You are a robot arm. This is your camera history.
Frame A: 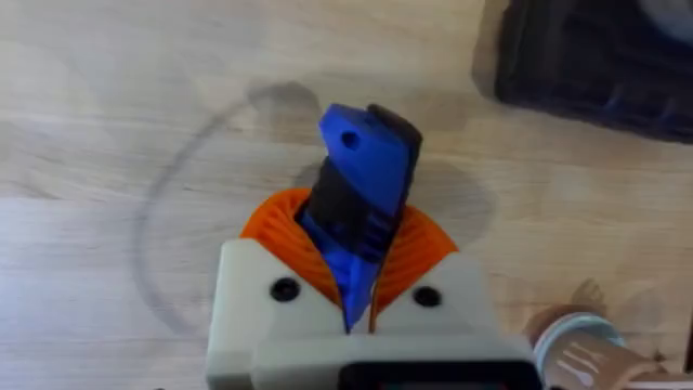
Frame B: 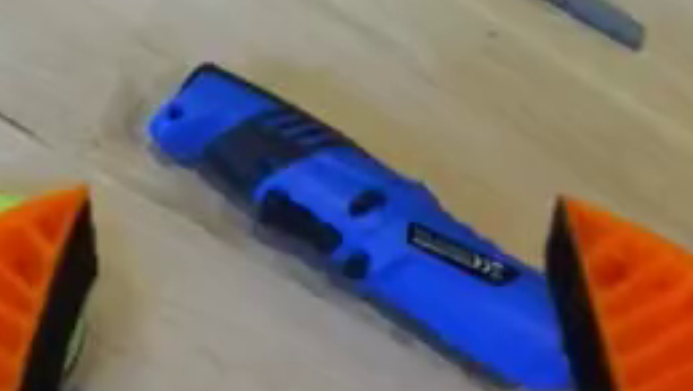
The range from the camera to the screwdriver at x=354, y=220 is 38.5cm.
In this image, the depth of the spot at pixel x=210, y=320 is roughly 38.7cm.
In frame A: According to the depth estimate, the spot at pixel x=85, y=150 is 24.6cm from the camera.
